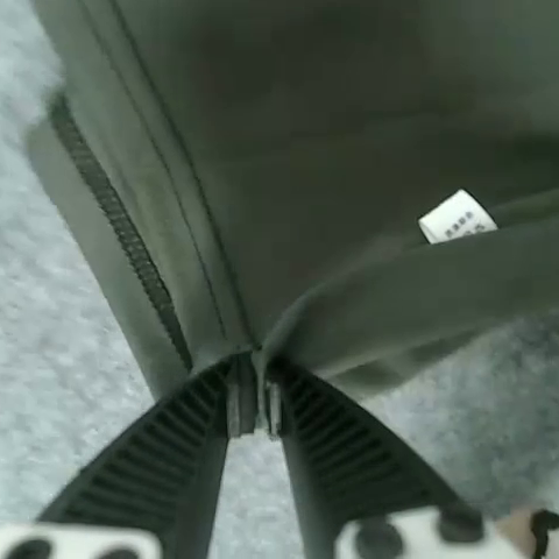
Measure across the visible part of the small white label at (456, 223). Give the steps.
True size ≈ 1.9 cm
Edge pixels: (429, 243), (482, 206)
Apparent size = √((482 - 429)² + (243 - 206)²) = 65 px
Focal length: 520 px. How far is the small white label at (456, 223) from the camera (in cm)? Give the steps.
Depth = focal length × true size / apparent size = 520 × 1.9 / 65 = 15.2 cm
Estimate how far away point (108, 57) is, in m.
0.152
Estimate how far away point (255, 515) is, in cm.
22.2
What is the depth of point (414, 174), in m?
0.159
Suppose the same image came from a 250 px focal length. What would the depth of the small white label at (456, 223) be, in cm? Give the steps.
Depth = focal length × true size / apparent size = 250 × 1.9 / 65 = 7.3 cm
